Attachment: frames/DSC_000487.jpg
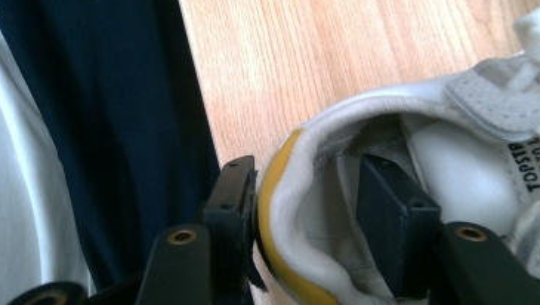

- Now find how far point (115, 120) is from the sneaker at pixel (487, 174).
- Roughly 7.8 in in a straight line.
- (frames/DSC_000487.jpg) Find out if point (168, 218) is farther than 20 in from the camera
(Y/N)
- N
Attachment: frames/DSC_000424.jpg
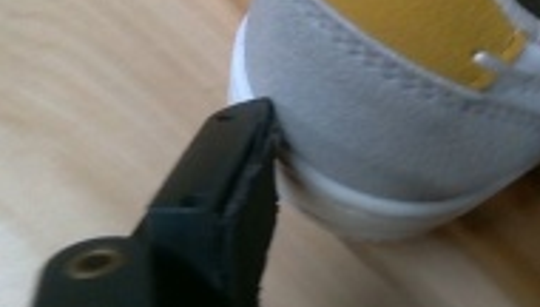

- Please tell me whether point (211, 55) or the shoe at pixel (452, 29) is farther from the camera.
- Point (211, 55), I'd say.
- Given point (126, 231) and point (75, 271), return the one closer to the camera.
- Point (75, 271), I think.
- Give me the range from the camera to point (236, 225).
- I'd say 2.9 in.
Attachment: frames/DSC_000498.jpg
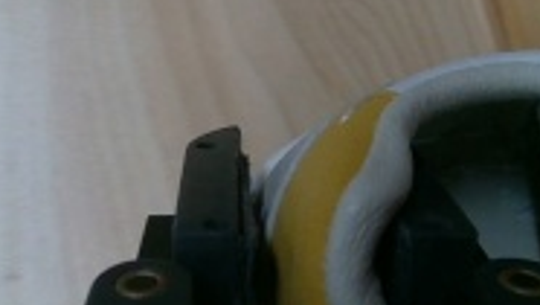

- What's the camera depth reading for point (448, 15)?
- 8.2 in from the camera.
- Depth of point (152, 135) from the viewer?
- Around 7.3 in.
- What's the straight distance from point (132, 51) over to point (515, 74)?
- About 5.0 in.
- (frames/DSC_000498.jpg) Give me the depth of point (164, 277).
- Around 2.8 in.
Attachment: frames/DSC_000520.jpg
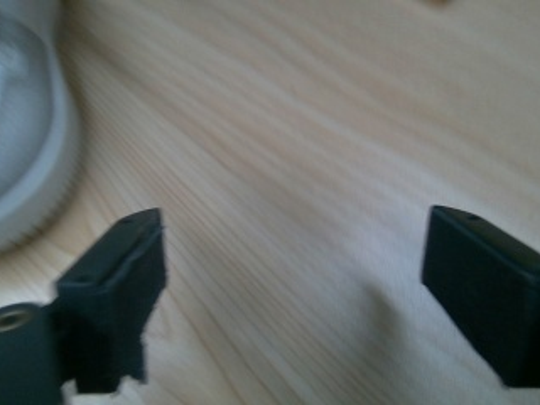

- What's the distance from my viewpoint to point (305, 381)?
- Its depth is about 4.2 in.
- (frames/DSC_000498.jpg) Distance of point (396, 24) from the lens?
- Depth: 8.1 in.
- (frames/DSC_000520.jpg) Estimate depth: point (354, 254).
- It's about 5.0 in away.
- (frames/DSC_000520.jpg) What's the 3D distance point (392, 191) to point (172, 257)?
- About 3.3 in, straight-line.
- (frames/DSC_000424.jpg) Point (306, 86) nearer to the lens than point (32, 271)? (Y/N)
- Y
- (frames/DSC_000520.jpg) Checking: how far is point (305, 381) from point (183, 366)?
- It comes to 1.4 in.
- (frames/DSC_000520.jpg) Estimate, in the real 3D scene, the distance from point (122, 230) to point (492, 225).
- Estimated: 3.2 in.
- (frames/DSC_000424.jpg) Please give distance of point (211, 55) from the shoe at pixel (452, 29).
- I get 3.5 in.
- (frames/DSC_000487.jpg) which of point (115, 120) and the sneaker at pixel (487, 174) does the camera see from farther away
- Point (115, 120), I'd say.
